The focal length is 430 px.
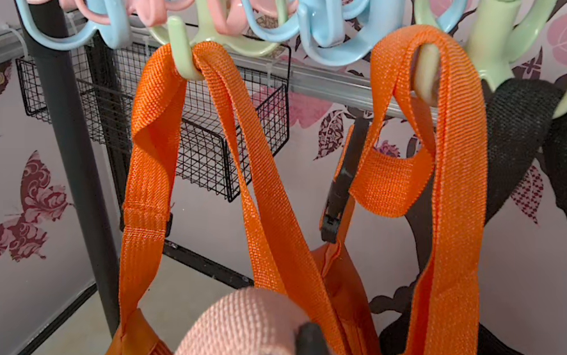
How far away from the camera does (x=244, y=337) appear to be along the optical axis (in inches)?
4.21

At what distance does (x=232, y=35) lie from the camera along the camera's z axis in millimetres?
217

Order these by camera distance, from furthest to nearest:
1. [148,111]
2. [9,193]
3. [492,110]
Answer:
[9,193] → [148,111] → [492,110]

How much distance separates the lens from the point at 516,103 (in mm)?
175

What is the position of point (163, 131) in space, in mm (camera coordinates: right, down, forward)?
(-63, -24, 226)

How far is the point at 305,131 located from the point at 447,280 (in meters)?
0.454

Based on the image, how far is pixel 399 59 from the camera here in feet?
0.556

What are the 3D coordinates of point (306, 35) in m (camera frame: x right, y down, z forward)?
(0.011, -0.062, 0.193)

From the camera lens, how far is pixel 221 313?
0.113m

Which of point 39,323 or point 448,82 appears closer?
point 448,82

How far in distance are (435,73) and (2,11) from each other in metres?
0.627

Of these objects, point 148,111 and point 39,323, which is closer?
point 148,111

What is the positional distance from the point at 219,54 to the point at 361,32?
0.225ft

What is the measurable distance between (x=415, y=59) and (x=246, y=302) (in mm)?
115

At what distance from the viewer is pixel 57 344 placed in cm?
77.0

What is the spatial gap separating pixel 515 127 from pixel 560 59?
33.5cm

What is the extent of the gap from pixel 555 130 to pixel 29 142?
28.08 inches

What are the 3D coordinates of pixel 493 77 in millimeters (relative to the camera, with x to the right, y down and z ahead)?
(90, -40, 177)

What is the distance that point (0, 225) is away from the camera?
0.688m

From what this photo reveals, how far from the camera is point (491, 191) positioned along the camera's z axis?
0.627ft

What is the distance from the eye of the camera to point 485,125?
0.169m

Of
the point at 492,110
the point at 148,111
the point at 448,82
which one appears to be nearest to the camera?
the point at 448,82
